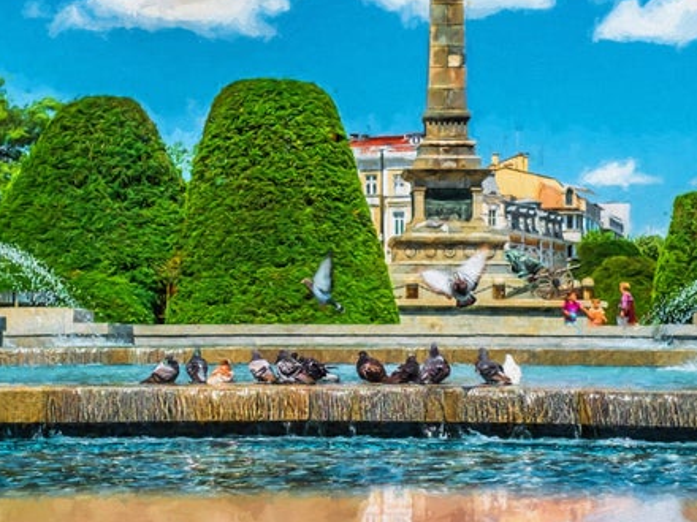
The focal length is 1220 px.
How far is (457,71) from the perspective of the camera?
118 feet

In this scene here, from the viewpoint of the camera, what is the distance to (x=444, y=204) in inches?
1398

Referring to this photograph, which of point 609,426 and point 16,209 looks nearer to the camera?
point 609,426

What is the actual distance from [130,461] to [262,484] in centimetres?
126

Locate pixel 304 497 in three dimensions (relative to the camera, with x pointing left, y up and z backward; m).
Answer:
(0.21, -1.16, -6.01)

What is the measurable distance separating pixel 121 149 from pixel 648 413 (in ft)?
67.7

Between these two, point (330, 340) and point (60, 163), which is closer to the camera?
point (330, 340)

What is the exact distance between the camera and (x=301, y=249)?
80.2 feet

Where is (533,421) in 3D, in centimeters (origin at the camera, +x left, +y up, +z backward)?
(-124, -108, -822)

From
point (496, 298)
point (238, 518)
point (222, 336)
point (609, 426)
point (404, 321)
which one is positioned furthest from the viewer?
point (496, 298)

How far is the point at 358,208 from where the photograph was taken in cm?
2527

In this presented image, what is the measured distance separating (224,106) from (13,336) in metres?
9.07

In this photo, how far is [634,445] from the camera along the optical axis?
8.07m

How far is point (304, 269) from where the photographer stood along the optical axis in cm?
2401

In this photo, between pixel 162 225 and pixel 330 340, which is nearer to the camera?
pixel 330 340

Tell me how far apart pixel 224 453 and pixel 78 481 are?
1331 millimetres

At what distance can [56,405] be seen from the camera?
821 cm

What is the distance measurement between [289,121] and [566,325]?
7.10 m

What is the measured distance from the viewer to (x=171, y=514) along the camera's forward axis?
5.58m

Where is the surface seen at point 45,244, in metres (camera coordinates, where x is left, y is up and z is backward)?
(6.51, 0.36, -26.29)

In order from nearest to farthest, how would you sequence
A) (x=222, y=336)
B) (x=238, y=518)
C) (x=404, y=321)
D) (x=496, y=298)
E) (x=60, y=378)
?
(x=238, y=518) → (x=60, y=378) → (x=222, y=336) → (x=404, y=321) → (x=496, y=298)

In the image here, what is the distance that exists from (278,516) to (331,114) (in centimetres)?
2089

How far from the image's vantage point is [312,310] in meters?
23.6
